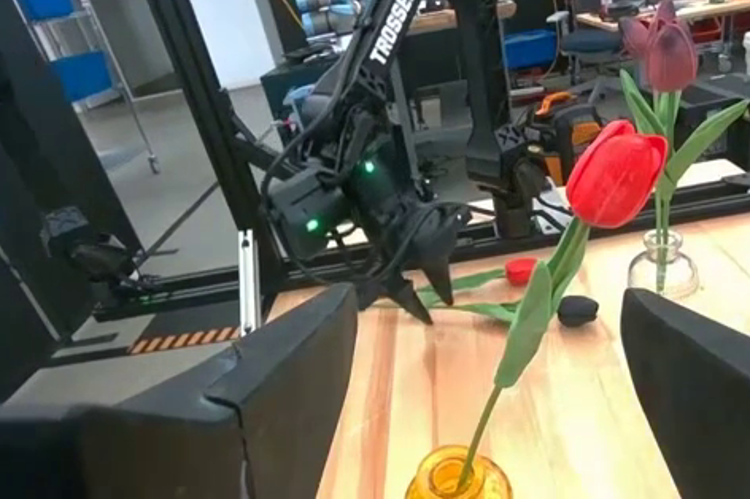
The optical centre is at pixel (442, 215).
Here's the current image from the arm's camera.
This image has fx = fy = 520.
Prompt: Using a camera-centered coordinate system with x forward, y left, z up, where is the green leaf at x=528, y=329, in mm?
Response: (241, -39, -54)

